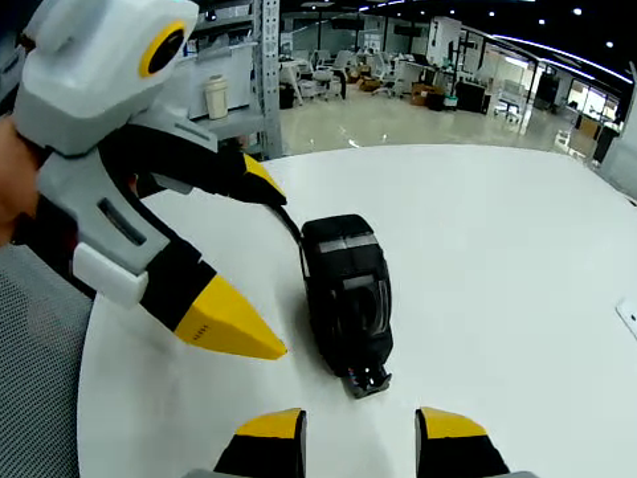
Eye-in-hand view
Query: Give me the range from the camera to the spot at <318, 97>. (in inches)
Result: Around 164.0 in.
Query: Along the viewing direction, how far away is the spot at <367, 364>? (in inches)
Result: Around 6.3 in.
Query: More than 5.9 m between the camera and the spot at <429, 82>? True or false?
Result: False.
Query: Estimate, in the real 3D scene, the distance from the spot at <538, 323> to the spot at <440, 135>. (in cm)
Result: Around 324.4 cm.
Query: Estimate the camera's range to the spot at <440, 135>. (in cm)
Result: Around 290.9 cm.
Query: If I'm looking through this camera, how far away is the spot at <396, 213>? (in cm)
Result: Around 31.7 cm.
